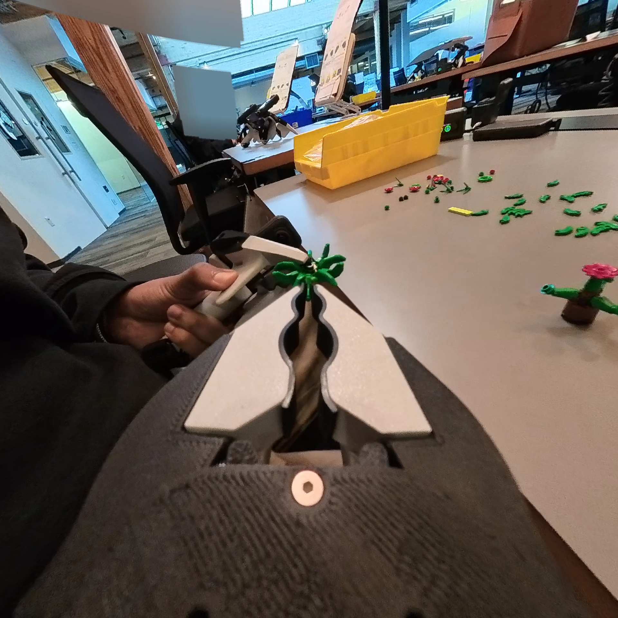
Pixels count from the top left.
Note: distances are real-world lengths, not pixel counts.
> what is distance between the spot at pixel (70, 376) and the spot at pixel (72, 491)
0.081 meters.
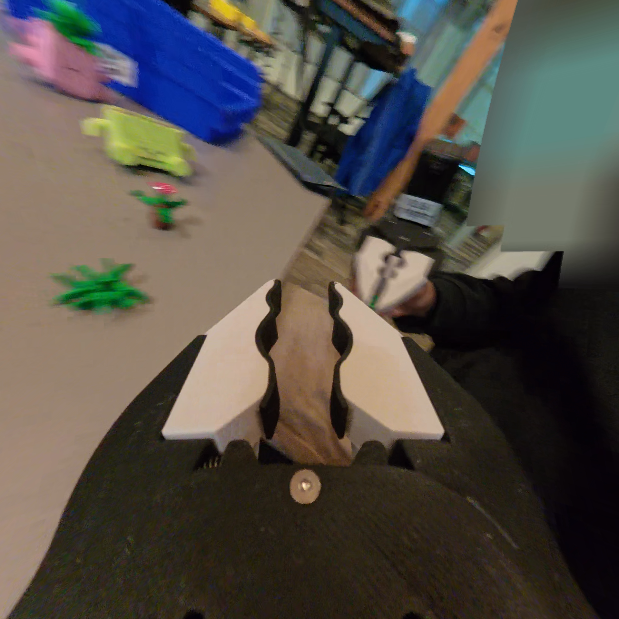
> what is distance between the spot at pixel (303, 113) and the spot at pixel (583, 496)
1.772 meters.
